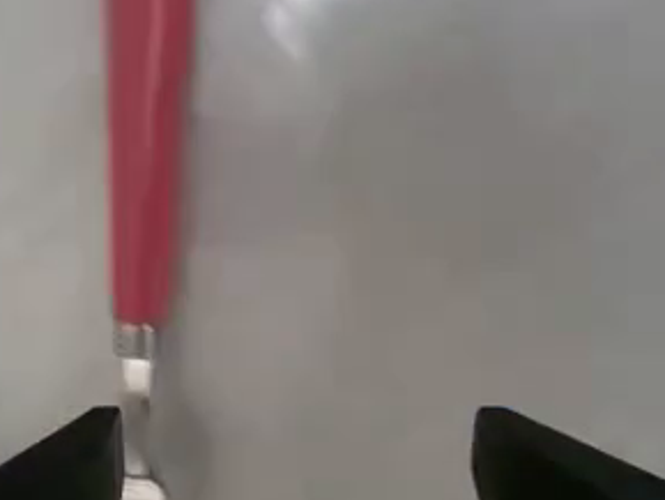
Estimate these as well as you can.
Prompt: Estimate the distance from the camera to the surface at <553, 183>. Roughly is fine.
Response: Roughly 206 millimeters from the viewpoint.

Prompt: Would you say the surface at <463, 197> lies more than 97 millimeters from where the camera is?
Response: yes

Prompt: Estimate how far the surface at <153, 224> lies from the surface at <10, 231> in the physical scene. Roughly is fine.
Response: Approximately 50 millimeters.

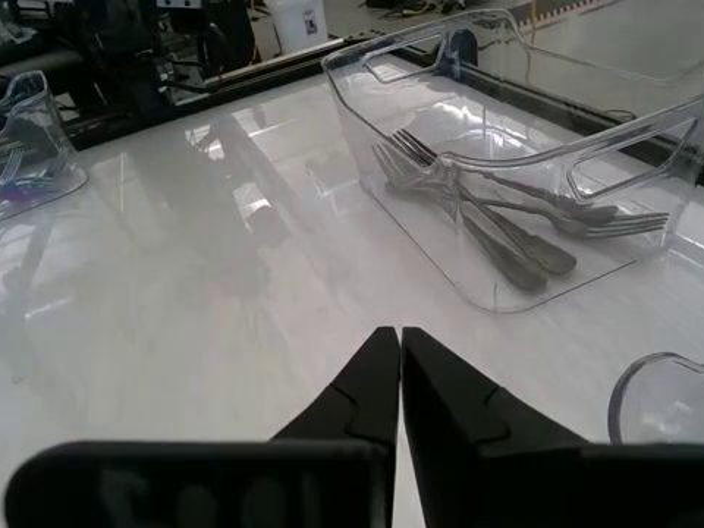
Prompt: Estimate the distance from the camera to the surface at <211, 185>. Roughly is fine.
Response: Roughly 497 millimeters from the viewpoint.

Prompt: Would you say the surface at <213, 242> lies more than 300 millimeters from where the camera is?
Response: yes

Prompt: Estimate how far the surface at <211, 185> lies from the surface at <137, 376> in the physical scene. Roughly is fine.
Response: Approximately 251 millimeters.

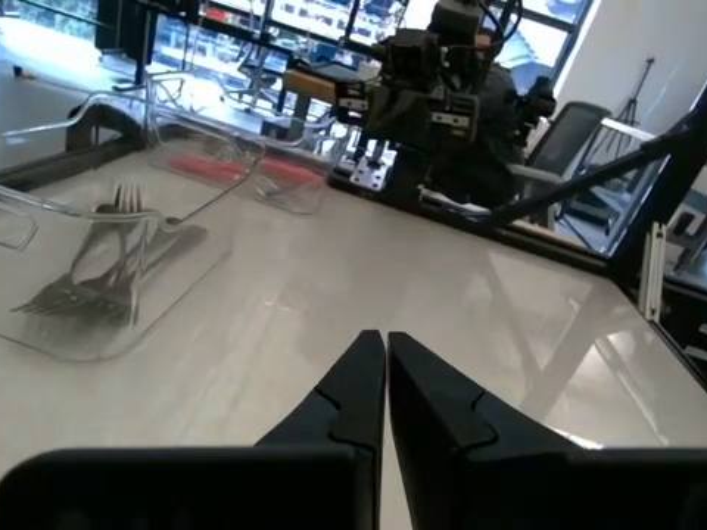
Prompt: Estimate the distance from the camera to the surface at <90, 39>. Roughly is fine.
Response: Roughly 3551 millimeters from the viewpoint.

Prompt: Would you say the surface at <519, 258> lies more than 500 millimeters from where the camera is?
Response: yes

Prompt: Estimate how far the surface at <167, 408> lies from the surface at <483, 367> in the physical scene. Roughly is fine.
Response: Approximately 275 millimeters.

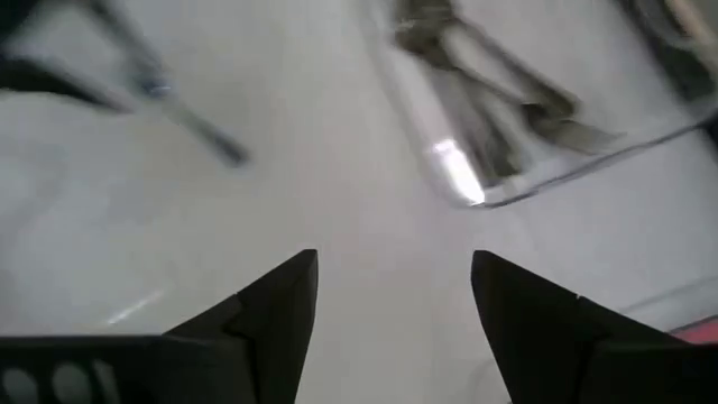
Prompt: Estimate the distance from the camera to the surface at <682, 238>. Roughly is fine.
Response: Roughly 274 millimeters from the viewpoint.

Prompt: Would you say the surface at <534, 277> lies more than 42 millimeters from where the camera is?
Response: yes

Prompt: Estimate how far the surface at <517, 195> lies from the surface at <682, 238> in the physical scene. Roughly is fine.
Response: Approximately 122 millimeters.

